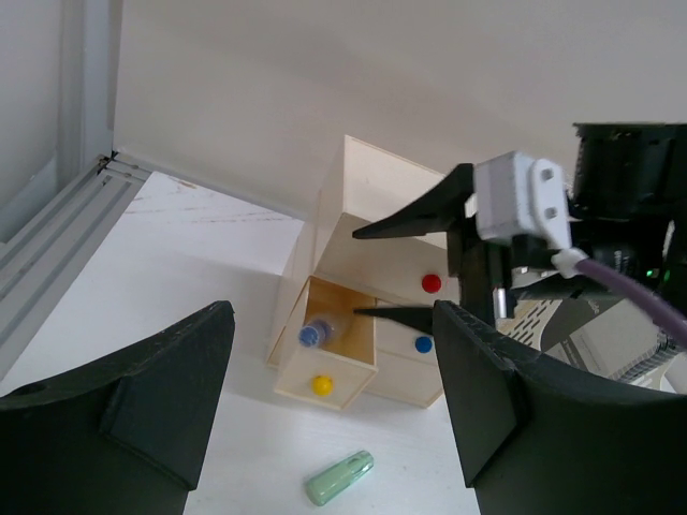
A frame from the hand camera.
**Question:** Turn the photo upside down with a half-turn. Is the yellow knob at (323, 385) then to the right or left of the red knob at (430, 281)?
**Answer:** right

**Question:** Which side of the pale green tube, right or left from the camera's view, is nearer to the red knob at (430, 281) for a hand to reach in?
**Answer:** right

